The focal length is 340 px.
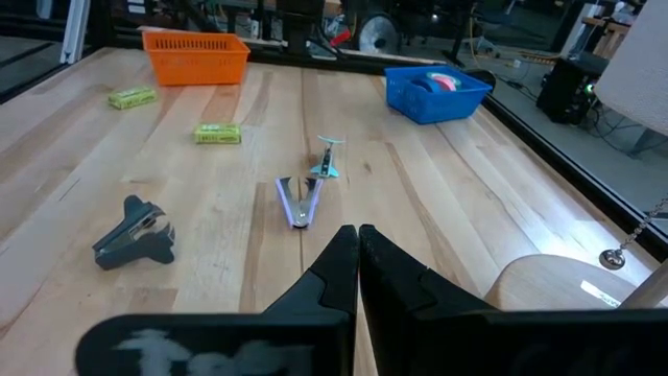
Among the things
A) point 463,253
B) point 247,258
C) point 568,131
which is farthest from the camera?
point 568,131

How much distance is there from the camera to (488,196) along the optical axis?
1.275 feet

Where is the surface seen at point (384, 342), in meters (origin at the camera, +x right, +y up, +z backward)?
(0.012, -0.035, -0.075)

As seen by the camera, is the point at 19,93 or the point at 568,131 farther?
the point at 568,131

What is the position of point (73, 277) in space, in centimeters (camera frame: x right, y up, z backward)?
(-18.1, -6.3, -23.6)

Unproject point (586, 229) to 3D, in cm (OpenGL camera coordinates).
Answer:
(27.5, -4.6, -36.3)

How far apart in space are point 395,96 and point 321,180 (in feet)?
0.91

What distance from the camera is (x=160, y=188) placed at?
1.064 ft

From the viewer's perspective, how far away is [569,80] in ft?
9.65

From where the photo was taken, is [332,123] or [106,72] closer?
[332,123]

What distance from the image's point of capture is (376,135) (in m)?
0.48

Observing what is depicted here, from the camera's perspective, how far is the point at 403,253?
0.08 m

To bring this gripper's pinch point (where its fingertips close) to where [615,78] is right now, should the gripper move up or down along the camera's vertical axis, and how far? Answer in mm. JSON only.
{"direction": "up", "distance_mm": 68}

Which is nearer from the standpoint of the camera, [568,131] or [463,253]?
[463,253]

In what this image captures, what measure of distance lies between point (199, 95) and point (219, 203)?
10.43 inches

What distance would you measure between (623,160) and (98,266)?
10.828ft

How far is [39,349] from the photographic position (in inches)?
7.71

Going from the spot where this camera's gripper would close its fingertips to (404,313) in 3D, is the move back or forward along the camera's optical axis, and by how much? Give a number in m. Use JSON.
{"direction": "back", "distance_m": 0.048}

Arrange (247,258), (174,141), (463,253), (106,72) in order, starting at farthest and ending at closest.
(106,72) > (174,141) > (463,253) > (247,258)

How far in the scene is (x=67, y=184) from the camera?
0.31 meters

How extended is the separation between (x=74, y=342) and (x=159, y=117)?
1.006ft

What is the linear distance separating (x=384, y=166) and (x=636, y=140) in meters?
3.42

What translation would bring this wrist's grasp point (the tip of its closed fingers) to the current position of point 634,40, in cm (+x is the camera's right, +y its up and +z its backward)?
(12.5, 8.4, -4.1)

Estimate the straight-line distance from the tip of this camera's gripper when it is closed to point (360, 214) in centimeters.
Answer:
22.5

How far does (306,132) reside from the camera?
0.46m

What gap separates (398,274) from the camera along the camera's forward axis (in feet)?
0.24

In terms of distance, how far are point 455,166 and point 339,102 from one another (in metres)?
0.22
